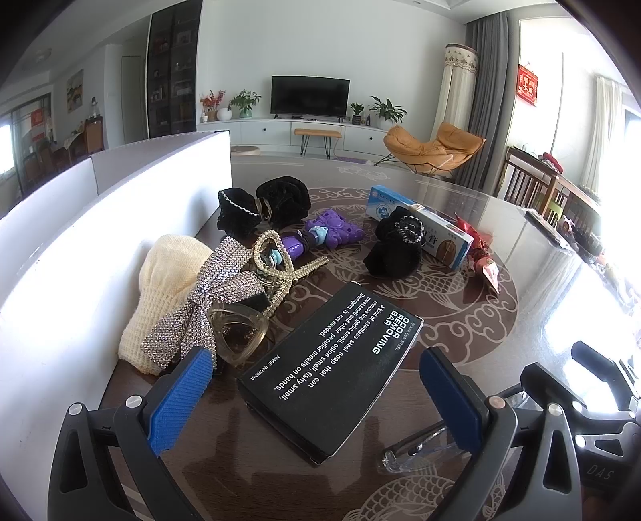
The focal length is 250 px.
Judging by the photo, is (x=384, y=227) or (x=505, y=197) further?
(x=505, y=197)

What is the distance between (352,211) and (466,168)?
8.446 ft

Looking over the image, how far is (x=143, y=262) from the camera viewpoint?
0.558 feet

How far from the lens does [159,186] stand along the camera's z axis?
6.90 inches

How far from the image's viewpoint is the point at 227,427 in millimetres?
121

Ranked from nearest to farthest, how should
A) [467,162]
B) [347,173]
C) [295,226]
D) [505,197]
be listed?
[295,226] < [347,173] < [505,197] < [467,162]

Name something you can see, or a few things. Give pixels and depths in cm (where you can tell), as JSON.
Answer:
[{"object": "cream knit hat", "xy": [162, 297], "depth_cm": 14.4}, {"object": "purple toy", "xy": [321, 237], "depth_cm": 24.9}, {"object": "pearl clip", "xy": [277, 261], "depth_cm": 19.1}, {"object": "black box", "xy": [337, 369], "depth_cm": 11.9}, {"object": "white box wall", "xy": [100, 225]}, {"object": "rhinestone bow", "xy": [208, 297], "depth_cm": 13.3}]

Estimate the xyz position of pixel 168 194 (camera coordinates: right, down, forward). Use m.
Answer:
(-0.134, -0.078, 0.193)

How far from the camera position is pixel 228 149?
31.3 centimetres

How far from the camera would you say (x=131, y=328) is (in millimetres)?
133

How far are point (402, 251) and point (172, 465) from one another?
0.228 meters

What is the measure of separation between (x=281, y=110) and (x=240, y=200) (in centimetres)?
280.9

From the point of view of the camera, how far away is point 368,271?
9.04 inches

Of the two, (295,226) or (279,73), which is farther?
(279,73)

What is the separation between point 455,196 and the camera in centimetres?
47.0

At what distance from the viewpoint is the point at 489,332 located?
0.608 feet

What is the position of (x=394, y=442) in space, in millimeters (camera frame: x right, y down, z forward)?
(49, 99, 119)

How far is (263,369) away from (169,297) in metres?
0.084
